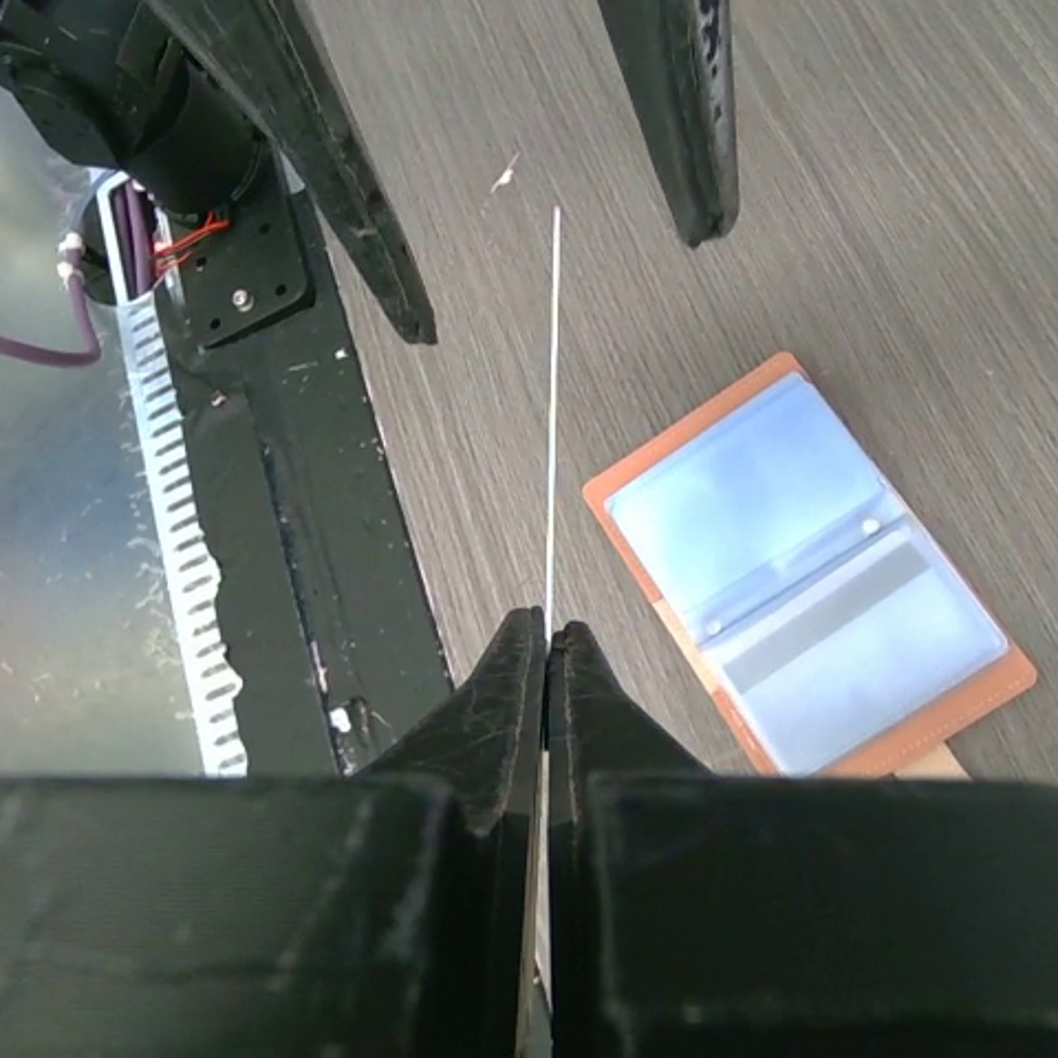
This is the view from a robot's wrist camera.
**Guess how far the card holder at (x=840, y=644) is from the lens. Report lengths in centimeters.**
32.3 cm.

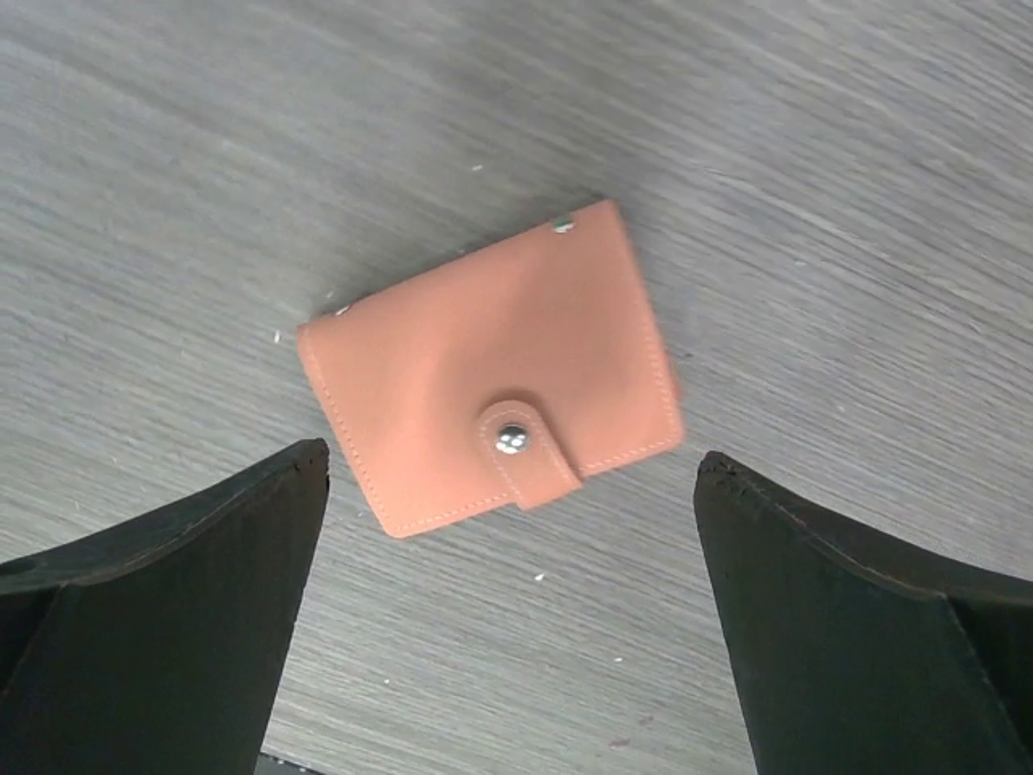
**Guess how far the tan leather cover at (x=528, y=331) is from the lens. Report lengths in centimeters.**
18.9 cm.

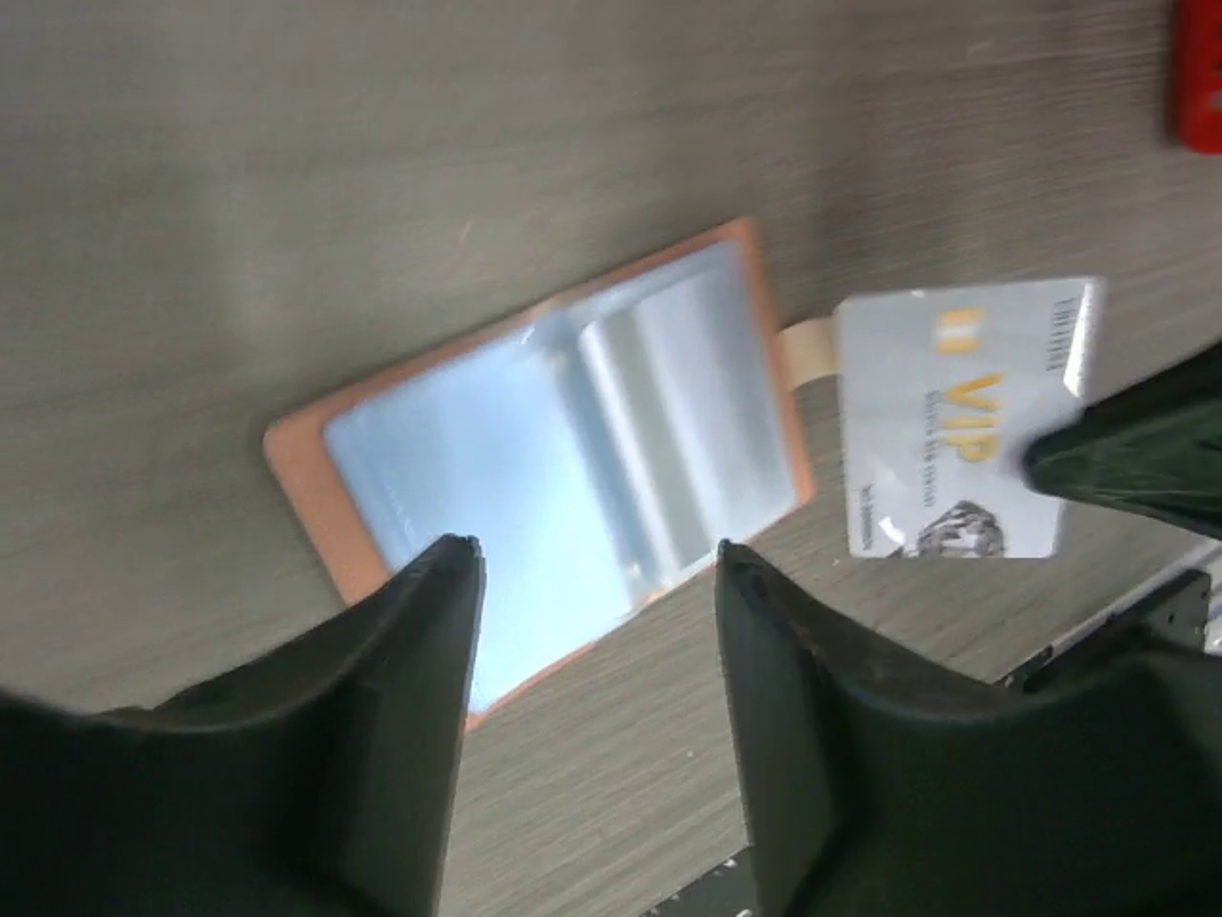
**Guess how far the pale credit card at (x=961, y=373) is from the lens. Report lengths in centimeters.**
17.9 cm.

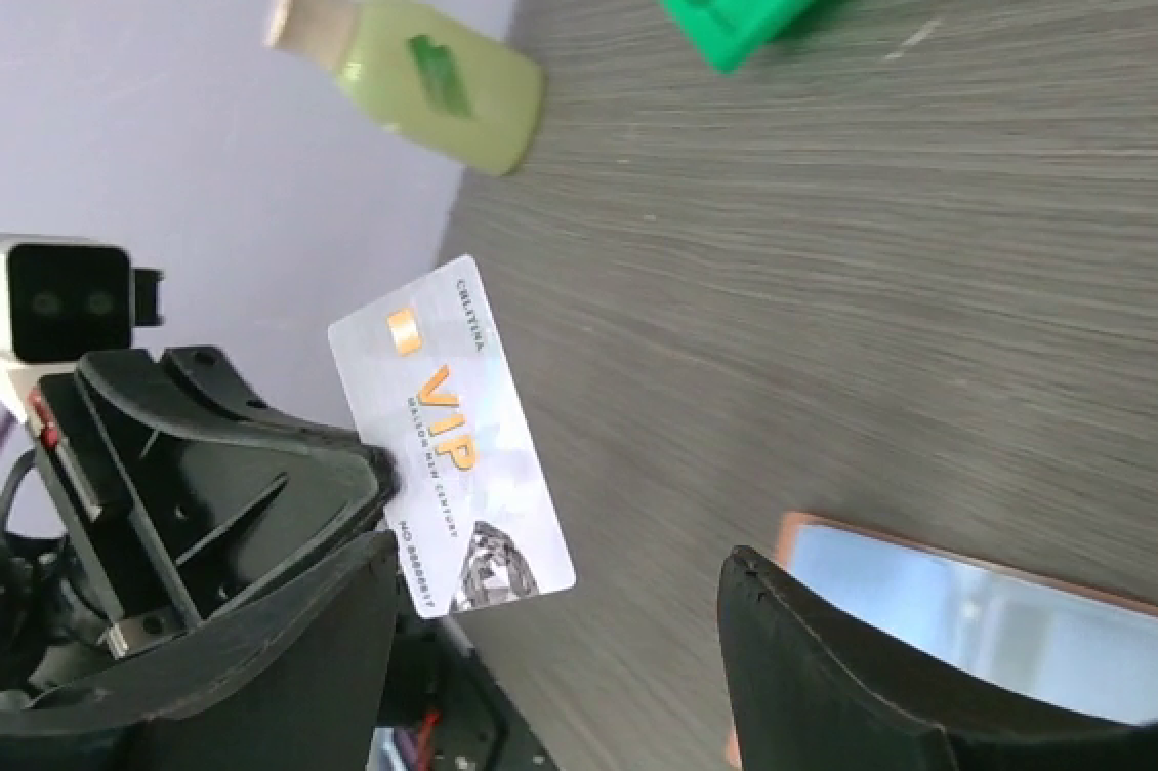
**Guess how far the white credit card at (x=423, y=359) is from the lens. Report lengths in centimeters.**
21.3 cm.

